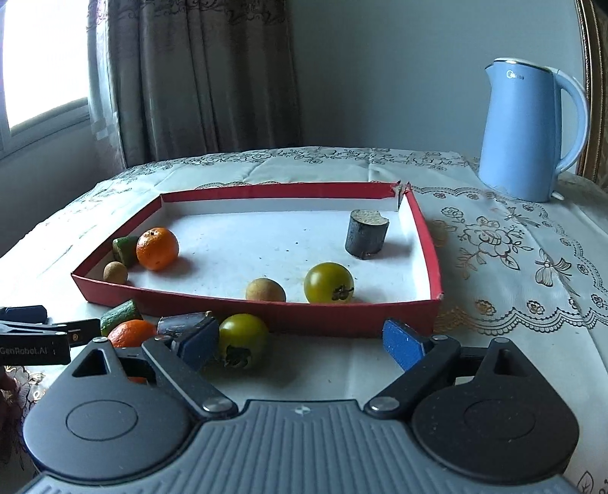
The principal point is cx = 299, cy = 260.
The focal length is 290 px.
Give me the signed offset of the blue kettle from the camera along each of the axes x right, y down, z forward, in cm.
(35.1, -18.3, 29.8)

